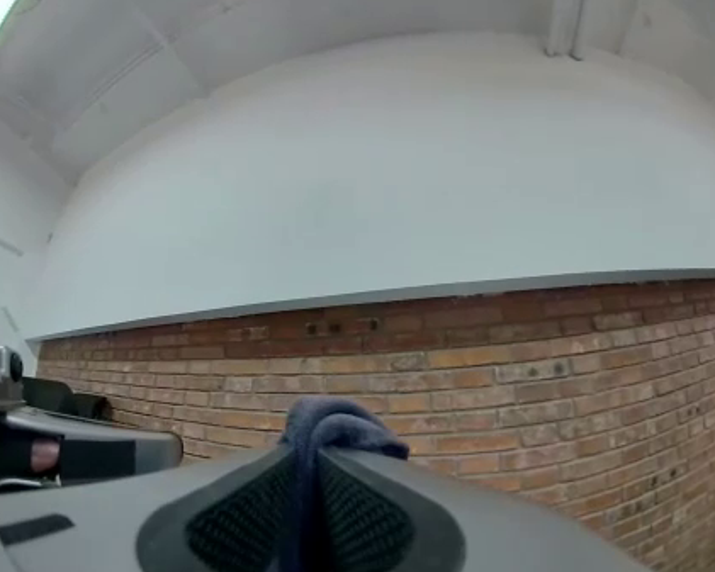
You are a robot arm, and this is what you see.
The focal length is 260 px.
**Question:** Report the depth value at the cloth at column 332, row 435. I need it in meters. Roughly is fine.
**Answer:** about 0.10 m

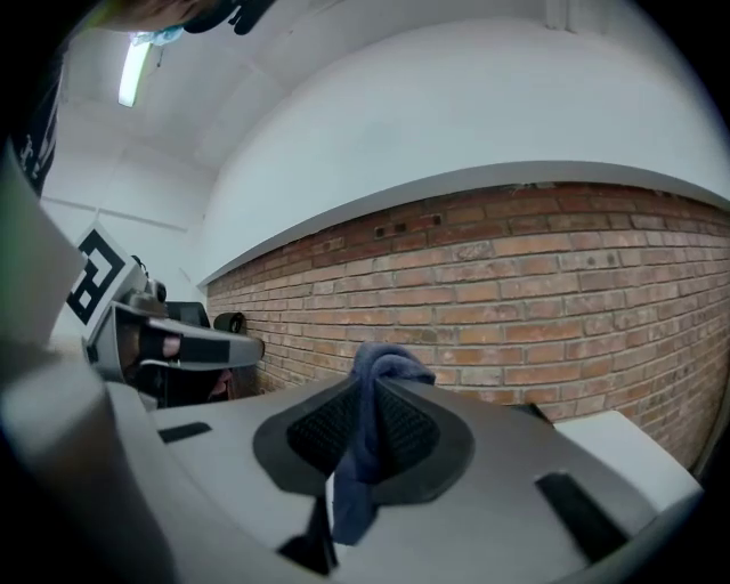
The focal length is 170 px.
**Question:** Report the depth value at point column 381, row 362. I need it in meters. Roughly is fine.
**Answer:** about 0.11 m

